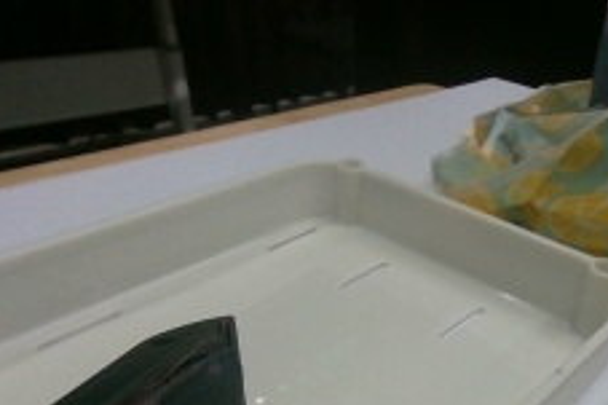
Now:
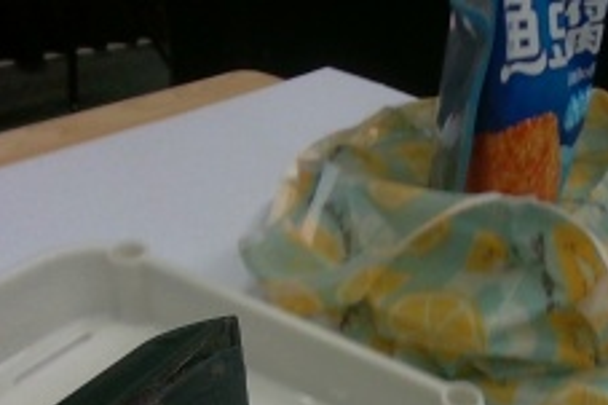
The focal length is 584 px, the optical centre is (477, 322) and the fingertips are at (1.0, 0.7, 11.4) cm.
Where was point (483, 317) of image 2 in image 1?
out of view
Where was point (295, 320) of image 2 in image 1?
[470, 209]
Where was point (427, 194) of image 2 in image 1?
[583, 114]
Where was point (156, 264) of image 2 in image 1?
[371, 172]
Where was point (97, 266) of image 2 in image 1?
[327, 175]
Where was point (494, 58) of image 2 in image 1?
out of view
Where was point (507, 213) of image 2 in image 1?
out of view
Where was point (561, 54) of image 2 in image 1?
out of view
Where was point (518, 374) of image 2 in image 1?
out of view
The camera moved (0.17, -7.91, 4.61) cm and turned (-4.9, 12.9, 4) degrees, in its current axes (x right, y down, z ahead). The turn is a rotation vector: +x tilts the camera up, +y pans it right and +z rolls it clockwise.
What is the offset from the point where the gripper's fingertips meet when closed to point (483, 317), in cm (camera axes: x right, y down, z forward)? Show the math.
Match in image 1: out of view, so can't triangulate
Depth by eye ≈ 22.9 cm
Right of the camera = (x - centre x) × depth / focal length = (483 - 477) × 22.9 / 584 = 0.2 cm
Down from the camera = (y - centre y) × depth / focal length = (317 - 322) × 22.9 / 584 = -0.2 cm
From the fingertips = (right, down, depth) - fingertips = (0.2, -0.2, 22.9) - (1.0, 0.7, 11.4) = (-0.8, -0.9, 11.5) cm
Between the fingers? no
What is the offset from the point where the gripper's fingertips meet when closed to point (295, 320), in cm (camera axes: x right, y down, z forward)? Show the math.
Match in image 1: (470, 209)
Lens distortion: small
With the camera's turn undone = (470, 209) rotated by (4.9, -12.9, -4) degrees = (324, 157)
Disparity in y = 157 - 320 = -163 px
Pixels from centre = 157 - 322 = -165 px
Depth = (focal length × move down - pixels from centre × move ahead) / disparity = (584 × (-7.91) - (-165) × 4.61) / (-163) = (-4619.44 - (-760.65)) / (-163) = -3858.79 / (-163) = 23.7 cm
Right of the camera = (x - centre x) × depth / focal length = (295 - 477) × 23.7 / 584 = -7.4 cm
Down from the camera = (y - centre y) × depth / focal length = (320 - 322) × 23.7 / 584 = -0.1 cm
From the fingertips = (right, down, depth) - fingertips = (-7.4, -0.1, 23.7) - (1.0, 0.7, 11.4) = (-8.4, -0.8, 12.3) cm
Between the fingers? no
